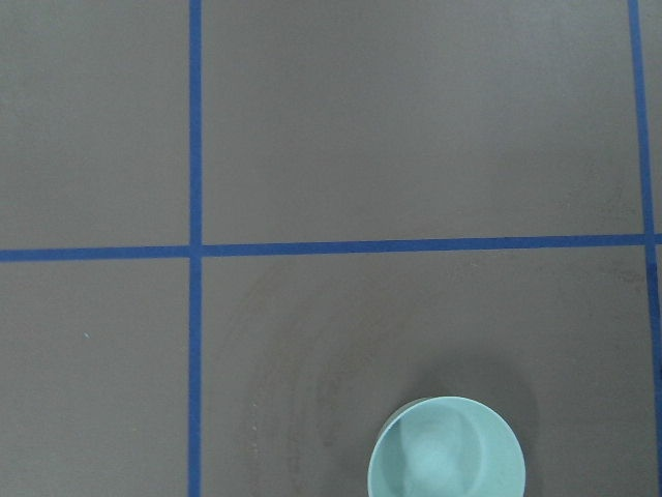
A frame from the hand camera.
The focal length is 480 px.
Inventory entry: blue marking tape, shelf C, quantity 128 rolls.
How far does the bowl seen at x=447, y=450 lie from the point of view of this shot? about 15.8 inches
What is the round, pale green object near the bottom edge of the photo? A cup or bowl
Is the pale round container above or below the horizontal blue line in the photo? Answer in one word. Below
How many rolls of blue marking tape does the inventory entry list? The entry lists 128 rolls of blue marking tape.
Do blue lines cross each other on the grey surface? Yes, they do.
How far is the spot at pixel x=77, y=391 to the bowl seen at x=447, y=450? about 12.1 inches
